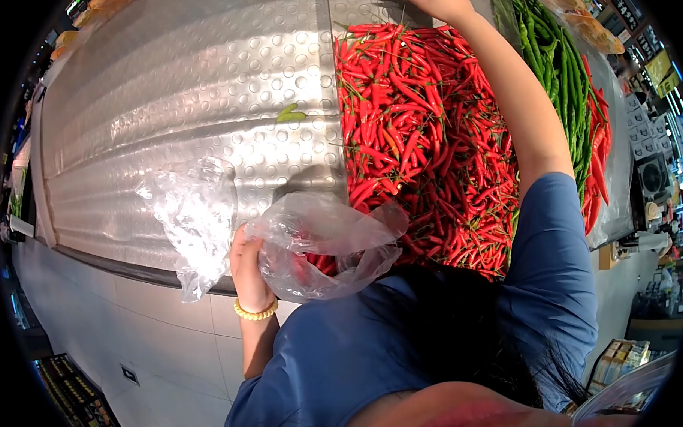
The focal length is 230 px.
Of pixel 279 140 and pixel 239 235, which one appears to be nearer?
pixel 239 235

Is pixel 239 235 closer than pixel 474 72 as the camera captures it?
Yes

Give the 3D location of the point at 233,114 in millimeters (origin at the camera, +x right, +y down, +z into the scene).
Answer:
(-207, -187, 376)

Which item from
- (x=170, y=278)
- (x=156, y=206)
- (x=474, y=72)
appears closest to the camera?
(x=474, y=72)

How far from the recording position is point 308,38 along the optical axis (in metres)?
0.327

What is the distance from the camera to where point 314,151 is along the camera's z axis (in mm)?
417

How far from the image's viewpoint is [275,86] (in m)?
0.363

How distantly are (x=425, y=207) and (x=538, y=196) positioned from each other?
22.8 cm

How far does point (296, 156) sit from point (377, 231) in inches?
8.36

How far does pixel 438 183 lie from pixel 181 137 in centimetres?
51.7

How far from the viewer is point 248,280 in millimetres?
254

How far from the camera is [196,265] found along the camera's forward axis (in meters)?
0.430

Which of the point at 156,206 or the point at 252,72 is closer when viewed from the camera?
the point at 252,72

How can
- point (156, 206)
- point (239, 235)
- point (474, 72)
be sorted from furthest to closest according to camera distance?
1. point (156, 206)
2. point (474, 72)
3. point (239, 235)

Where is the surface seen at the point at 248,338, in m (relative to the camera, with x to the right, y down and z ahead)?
(-0.141, 0.186, 0.288)

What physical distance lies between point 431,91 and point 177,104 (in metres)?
0.491

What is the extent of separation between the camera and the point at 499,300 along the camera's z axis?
15.8 cm

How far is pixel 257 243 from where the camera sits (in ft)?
0.897

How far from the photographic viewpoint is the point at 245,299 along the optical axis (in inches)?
10.42

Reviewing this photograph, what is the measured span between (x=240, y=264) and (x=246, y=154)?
231mm

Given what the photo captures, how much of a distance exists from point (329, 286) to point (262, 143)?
0.291m

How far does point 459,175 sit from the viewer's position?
1.200 feet

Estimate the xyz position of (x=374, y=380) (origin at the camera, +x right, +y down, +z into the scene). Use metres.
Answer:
(0.026, 0.139, 0.154)
